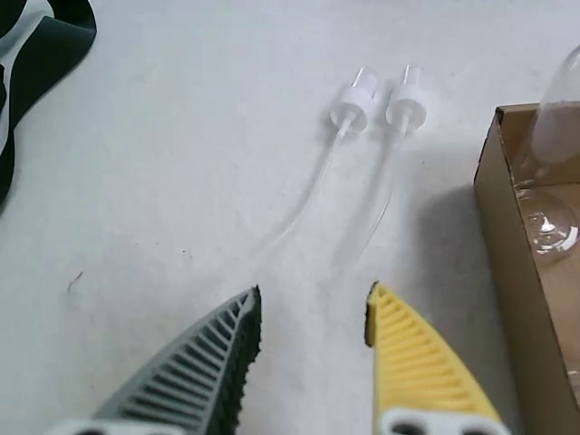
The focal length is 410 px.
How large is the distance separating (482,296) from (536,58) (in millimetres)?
187

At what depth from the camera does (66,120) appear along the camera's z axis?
1.040 feet

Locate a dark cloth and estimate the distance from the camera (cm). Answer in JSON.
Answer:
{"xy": [45, 46], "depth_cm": 32.7}

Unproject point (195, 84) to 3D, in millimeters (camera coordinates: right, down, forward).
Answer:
(-74, -104, 319)

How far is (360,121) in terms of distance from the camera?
0.259 meters

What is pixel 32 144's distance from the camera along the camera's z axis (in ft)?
1.007

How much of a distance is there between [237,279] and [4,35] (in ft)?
1.106

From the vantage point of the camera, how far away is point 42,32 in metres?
0.324

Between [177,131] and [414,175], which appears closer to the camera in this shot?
[414,175]

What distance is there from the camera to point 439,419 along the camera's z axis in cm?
7.6

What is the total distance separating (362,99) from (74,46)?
0.255m

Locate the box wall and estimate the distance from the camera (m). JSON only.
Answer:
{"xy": [507, 227], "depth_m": 0.176}

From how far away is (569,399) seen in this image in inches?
4.92

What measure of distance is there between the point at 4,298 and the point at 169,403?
0.676 ft

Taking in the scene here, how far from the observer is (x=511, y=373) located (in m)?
0.178

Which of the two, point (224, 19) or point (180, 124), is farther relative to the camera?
point (224, 19)

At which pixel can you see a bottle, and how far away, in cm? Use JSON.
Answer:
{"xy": [548, 208], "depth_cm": 21.0}

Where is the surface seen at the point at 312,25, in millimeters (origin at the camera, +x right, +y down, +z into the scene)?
(18, -159, 339)

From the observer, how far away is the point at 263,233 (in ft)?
0.766
